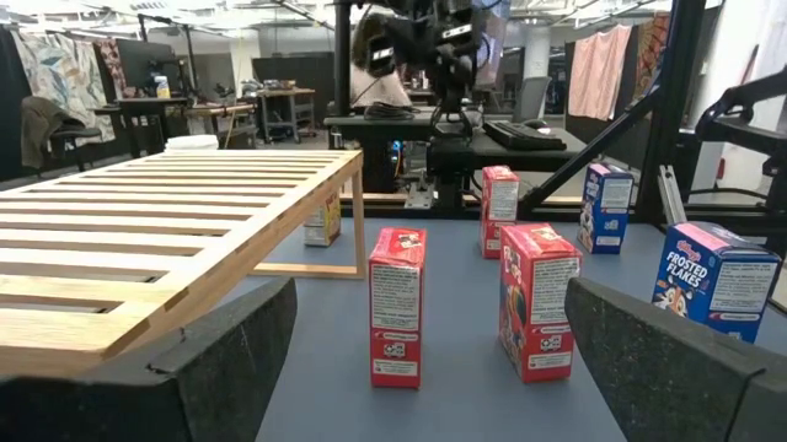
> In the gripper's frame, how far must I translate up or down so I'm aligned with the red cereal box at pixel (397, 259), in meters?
0.072 m down.
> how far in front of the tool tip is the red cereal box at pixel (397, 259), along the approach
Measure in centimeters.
~17.8 cm.
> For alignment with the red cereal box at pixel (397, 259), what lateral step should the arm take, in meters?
0.010 m to the left.
